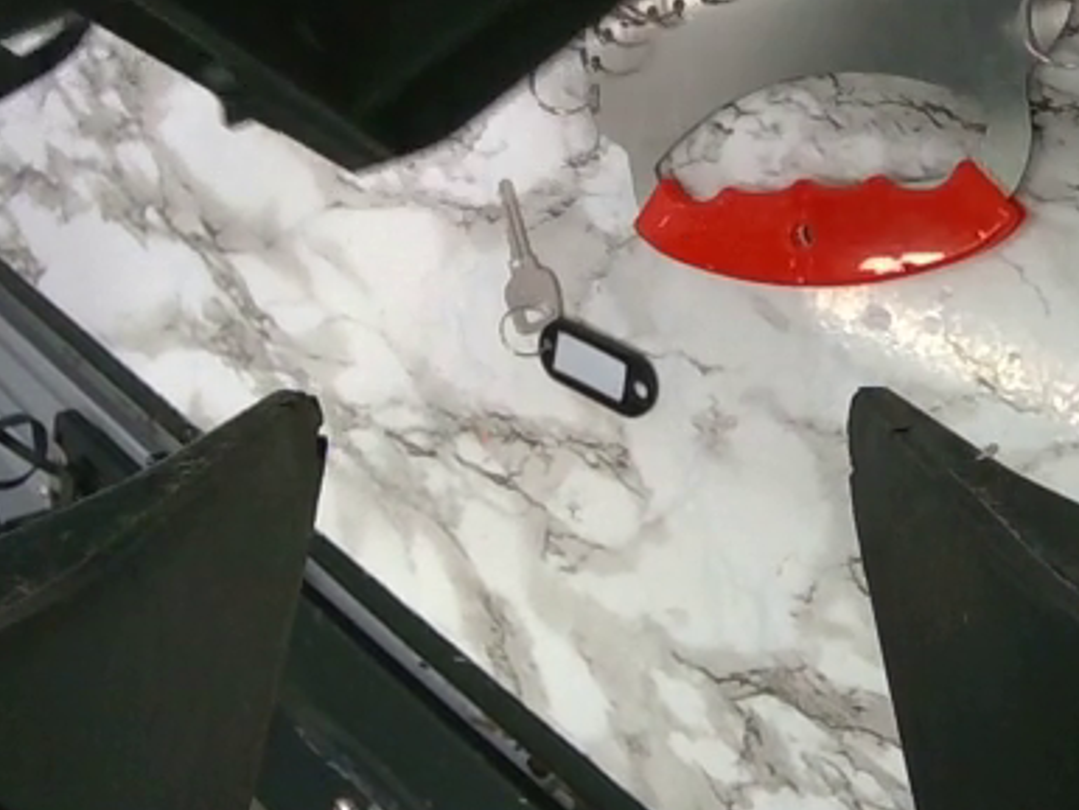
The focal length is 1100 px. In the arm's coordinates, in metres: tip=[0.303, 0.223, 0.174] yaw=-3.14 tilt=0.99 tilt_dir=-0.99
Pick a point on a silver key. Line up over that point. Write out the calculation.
Silver key: at (533, 292)
Spot straight below the gripper: (1016, 298)
Offset right in the image: about -0.166 m
Offset up in the image: about -0.009 m
Image right, in the arm's axes = (cos(yaw), sin(yaw)) = (cos(-3.14), sin(-3.14)) = (-1.000, -0.002)
Image up, in the arm's axes = (-sin(yaw), cos(yaw)) = (0.002, -1.000)
Move = offset right * image right + offset up * image up = -0.166 * (-1.000, -0.002) + (-0.009) * (0.002, -1.000) = (0.166, 0.009) m
Target = tip + move = (0.303, 0.223) + (0.166, 0.009) = (0.469, 0.232) m
Length of the move = sqrt(0.166^2 + 0.009^2) = 0.166 m
Already lined up (within 0.02 m)? 0.166 >= 0.02, so no
